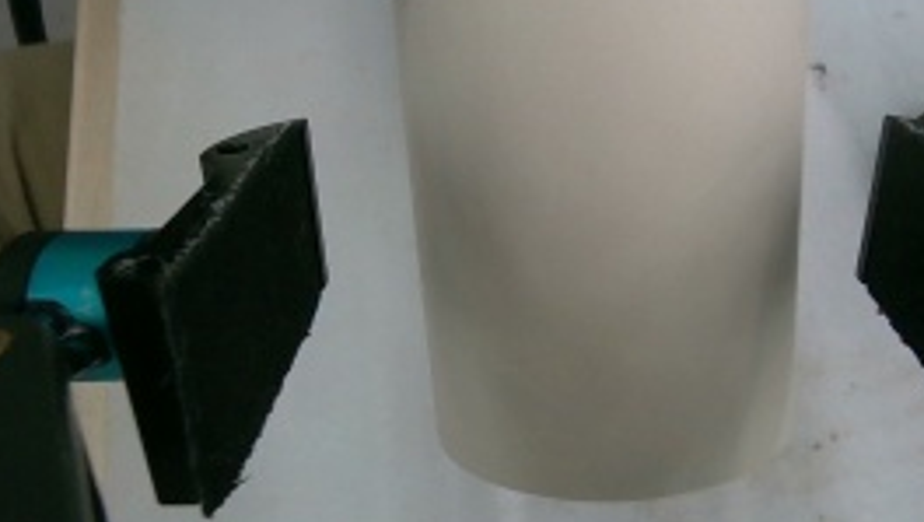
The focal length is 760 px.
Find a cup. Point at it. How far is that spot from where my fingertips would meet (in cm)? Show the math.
Where the fingertips would meet: pixel (591, 250), depth ≈ 11.2 cm
Cup: pixel (603, 138), depth ≈ 9.1 cm
Forward = object depth - fingertip depth = 9.1 - 11.2 = -2.1 cm
Right of the fingertips ≈ 0.0 cm
Down from the fingertips ≈ -1.5 cm
Straight-line distance = √(forward² + right² + down²) = √((-2.1)² + 0.0² + (-1.5)²) = 2.6 cm
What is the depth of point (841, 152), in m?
0.287
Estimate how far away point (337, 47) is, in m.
0.269
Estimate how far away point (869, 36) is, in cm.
31.9
